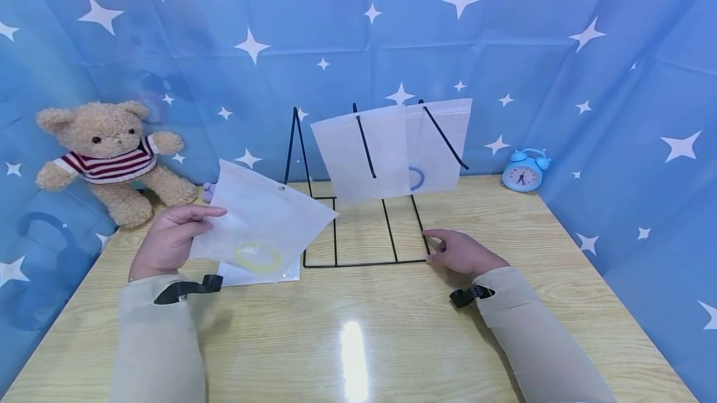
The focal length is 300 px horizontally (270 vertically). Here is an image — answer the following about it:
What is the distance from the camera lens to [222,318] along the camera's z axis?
1.680 ft

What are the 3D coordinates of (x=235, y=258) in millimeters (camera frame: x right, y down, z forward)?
(-201, 103, 484)

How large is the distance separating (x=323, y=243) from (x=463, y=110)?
0.393 meters

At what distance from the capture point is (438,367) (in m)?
0.465

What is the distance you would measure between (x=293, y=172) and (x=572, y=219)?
25.59 inches

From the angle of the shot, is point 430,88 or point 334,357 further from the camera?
point 430,88

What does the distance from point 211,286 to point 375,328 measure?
272 mm

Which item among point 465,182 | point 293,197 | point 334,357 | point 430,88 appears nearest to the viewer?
point 293,197

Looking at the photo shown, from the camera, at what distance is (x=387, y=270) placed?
58.6 cm

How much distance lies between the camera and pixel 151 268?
393mm

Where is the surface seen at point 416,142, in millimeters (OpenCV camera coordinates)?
(111, -125, 562)

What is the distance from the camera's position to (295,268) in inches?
22.59

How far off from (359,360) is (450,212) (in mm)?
407

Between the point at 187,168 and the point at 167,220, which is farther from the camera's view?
the point at 187,168

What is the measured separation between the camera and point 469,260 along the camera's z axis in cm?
50.9

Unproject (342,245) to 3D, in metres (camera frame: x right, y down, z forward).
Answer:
(-0.034, 0.102, 0.629)

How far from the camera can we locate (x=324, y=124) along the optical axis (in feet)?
1.596

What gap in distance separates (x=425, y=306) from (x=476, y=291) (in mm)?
98

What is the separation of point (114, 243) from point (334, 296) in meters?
0.490

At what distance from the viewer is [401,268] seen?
58.8 cm

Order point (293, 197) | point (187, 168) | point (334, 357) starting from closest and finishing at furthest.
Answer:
point (293, 197) → point (334, 357) → point (187, 168)

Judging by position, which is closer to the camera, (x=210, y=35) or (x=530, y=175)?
(x=210, y=35)

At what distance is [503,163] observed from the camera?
767 mm
